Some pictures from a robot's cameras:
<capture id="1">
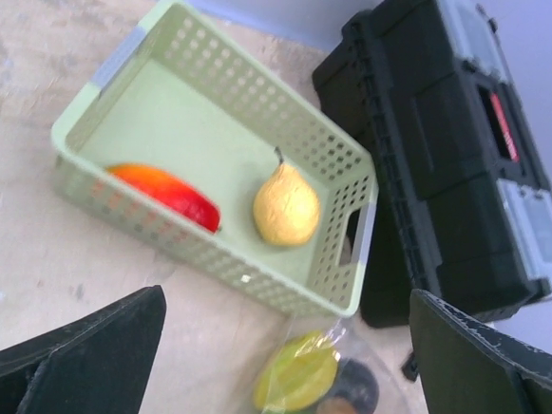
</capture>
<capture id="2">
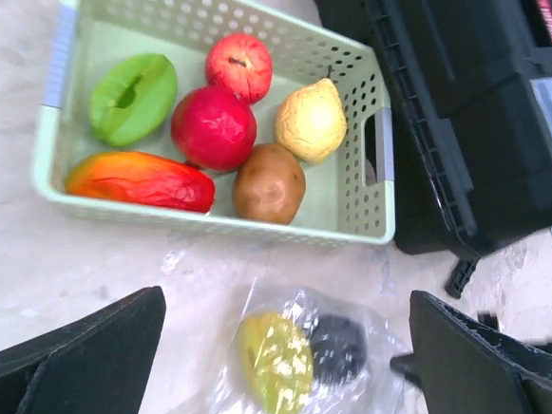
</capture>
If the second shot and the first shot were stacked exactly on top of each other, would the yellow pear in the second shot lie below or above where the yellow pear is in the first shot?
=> above
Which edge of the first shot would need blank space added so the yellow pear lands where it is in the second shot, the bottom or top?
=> bottom
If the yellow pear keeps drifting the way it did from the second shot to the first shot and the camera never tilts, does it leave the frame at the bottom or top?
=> bottom
